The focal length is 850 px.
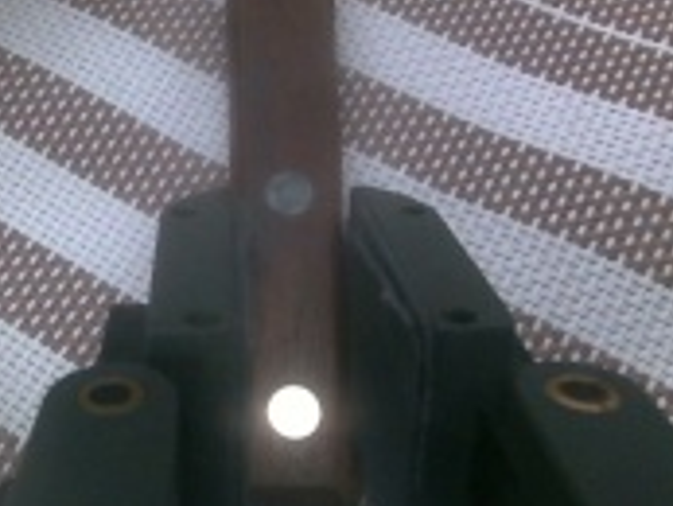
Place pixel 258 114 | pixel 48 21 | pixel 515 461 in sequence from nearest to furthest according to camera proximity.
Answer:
pixel 515 461
pixel 258 114
pixel 48 21

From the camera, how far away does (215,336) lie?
0.070 m

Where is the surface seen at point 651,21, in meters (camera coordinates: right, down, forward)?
(0.045, -0.033, 0.127)

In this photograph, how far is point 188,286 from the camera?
0.251 ft

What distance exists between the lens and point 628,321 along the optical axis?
0.111 m

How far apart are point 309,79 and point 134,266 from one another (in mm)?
33

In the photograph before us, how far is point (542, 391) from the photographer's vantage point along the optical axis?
0.069 metres

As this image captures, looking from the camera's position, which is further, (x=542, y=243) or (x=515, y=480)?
(x=542, y=243)

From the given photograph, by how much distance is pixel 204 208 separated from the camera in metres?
0.091

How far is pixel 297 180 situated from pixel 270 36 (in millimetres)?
20

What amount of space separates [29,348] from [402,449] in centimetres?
5.3

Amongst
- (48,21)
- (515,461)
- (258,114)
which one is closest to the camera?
(515,461)

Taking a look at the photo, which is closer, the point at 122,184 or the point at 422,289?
the point at 422,289

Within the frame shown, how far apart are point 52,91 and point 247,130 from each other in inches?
1.54

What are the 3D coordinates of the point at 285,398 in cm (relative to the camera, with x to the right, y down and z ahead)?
(-0.5, 1.5, 8.6)

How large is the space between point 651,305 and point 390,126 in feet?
0.132

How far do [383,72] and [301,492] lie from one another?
0.063 metres

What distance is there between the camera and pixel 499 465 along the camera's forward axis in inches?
2.81

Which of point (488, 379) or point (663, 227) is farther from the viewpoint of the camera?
point (663, 227)

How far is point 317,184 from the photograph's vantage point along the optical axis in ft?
0.310

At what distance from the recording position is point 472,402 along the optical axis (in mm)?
73

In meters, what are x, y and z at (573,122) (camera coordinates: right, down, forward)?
(0.032, -0.018, 0.121)

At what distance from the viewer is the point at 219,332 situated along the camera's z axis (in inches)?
2.78
